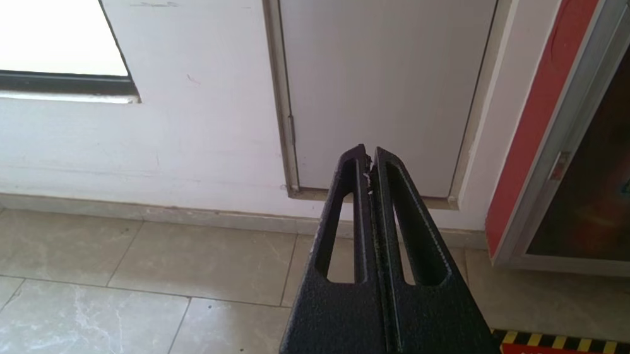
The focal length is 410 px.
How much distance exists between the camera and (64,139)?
137.8cm

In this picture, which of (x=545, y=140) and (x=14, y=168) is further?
(x=14, y=168)

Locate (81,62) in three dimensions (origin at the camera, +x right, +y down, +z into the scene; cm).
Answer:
(-69.3, -34.3, 124.5)

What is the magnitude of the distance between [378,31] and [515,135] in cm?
46.4

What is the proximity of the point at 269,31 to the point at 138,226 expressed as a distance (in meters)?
0.967

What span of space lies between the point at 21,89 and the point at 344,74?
0.998 meters

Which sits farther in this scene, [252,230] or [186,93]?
[252,230]

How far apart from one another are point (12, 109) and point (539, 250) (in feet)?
5.416

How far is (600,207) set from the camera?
990 mm

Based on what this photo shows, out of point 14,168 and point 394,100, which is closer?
point 394,100

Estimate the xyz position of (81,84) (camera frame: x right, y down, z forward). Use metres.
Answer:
(-0.704, -0.280, 1.265)

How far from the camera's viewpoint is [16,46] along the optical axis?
1.244 meters

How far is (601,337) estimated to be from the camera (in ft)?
3.831

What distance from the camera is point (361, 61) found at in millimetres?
1053

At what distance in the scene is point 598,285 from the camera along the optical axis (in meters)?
1.284

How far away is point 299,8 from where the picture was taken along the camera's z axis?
98.2cm

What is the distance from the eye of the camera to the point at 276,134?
4.033 feet
